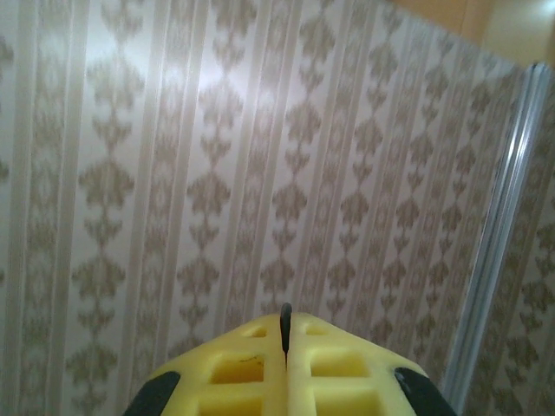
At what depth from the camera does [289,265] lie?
0.607 metres

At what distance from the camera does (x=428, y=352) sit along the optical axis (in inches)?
32.88

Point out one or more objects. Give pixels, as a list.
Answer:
- black cable (285,322)

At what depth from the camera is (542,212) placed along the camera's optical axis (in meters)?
0.750

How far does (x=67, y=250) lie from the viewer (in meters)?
0.449

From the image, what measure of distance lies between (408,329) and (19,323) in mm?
739

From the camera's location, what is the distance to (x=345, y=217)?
640mm

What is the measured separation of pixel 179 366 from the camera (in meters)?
0.066

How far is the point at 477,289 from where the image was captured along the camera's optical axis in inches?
33.04

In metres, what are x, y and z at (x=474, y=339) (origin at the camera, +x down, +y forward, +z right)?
(0.332, 0.848, 0.493)

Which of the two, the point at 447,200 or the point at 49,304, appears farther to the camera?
the point at 447,200

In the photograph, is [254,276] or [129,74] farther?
[254,276]

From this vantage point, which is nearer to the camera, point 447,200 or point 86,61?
point 86,61

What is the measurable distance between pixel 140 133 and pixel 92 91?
0.075 metres

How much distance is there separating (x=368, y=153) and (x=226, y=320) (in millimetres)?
395

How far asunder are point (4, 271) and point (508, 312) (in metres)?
0.980

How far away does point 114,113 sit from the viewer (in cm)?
44.1

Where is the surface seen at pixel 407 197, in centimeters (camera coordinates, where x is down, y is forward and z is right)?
(-2.4, 69.8, 26.2)
